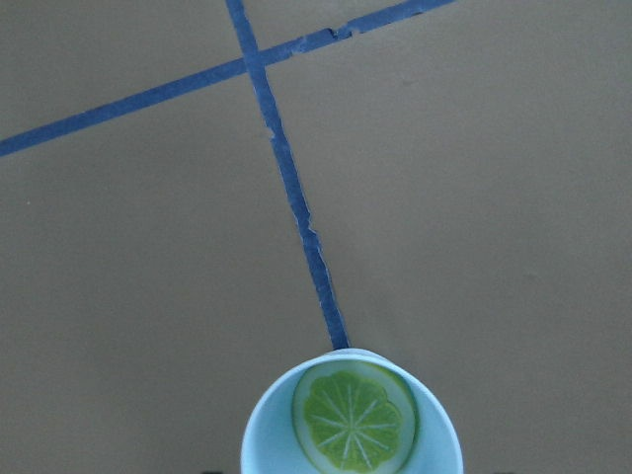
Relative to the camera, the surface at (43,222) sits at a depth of 0.27 m.
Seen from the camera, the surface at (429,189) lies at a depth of 0.25 m.
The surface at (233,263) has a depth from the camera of 0.26 m.
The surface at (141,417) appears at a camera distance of 0.25 m.
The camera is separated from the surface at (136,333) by 0.26 m.
